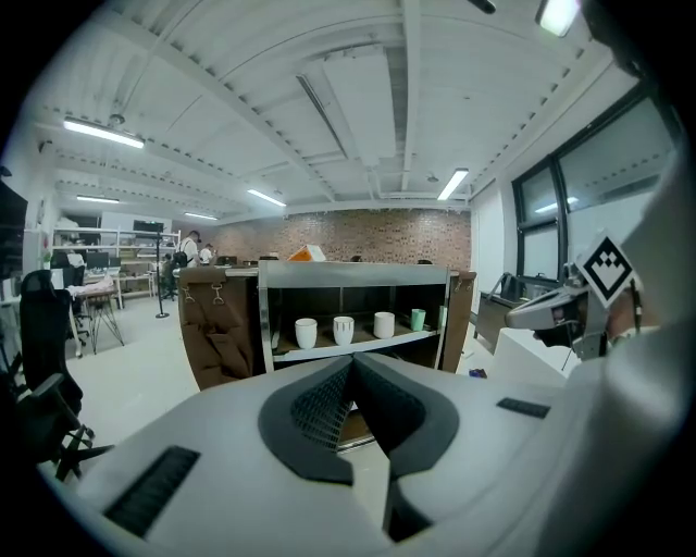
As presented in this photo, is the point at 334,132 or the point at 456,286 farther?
the point at 334,132

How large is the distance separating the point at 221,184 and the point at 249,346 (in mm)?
4296

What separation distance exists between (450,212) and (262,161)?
4.306 meters

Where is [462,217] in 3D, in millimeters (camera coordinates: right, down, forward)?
(2848, -1536, 3547)

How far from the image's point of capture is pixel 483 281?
3.025m

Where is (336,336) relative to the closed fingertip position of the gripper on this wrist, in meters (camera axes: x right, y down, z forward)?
(-0.058, 0.165, 0.472)

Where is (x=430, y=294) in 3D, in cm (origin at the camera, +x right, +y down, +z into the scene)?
(40.4, 8.5, 78.1)

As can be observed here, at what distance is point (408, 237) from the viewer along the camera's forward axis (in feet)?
12.624

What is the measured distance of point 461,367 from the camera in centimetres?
149.1

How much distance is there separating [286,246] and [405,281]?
4396 millimetres

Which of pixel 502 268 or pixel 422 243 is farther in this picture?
pixel 422 243

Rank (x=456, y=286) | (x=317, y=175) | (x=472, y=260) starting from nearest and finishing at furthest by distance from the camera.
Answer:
1. (x=456, y=286)
2. (x=317, y=175)
3. (x=472, y=260)

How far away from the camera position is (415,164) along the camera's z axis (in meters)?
2.524

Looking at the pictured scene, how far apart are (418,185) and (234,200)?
491.0 cm

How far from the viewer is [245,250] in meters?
4.631

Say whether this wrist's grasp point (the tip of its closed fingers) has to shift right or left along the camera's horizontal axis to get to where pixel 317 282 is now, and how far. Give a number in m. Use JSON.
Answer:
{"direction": "left", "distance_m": 0.108}

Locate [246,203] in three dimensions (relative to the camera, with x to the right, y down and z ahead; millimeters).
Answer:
(-3121, -2214, 4207)

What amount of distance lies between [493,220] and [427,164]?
5.572 feet

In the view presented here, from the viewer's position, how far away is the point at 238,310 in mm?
429

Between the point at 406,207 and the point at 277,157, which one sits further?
the point at 406,207

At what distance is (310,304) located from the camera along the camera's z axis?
0.921 m

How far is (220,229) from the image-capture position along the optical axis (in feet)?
15.546

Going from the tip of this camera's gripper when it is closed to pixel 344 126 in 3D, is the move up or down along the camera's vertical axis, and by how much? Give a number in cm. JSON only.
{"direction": "up", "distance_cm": 177.3}

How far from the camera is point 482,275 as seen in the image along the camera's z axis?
3063mm

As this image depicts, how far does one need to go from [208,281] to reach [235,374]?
333mm

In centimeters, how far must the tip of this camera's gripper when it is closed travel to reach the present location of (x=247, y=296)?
44.9

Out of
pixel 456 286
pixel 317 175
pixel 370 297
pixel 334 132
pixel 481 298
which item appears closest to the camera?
pixel 456 286
